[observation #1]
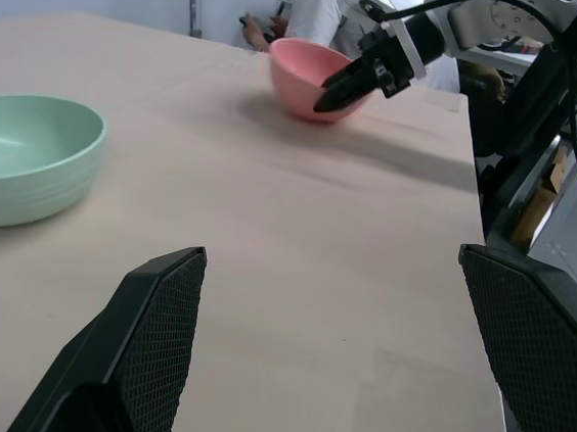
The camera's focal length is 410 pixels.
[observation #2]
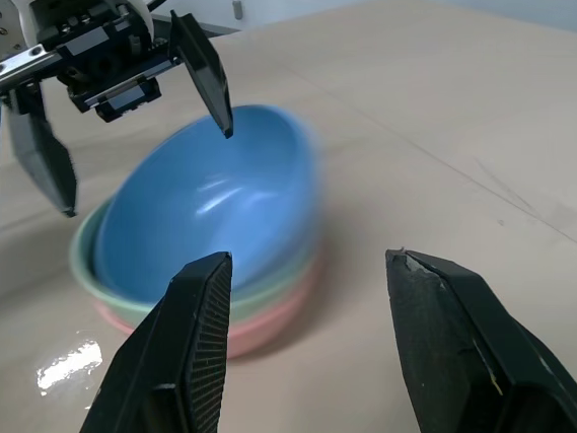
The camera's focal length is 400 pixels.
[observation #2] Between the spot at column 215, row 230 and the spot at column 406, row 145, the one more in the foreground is the spot at column 215, row 230.
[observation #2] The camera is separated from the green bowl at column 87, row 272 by twenty centimetres.
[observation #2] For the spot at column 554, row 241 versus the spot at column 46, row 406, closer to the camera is the spot at column 46, row 406.
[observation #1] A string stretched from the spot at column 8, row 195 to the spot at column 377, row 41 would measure thirty-four centimetres.
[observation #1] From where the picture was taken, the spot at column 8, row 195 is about twenty-four centimetres away.
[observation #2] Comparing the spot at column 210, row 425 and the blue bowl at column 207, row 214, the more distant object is the blue bowl at column 207, row 214.
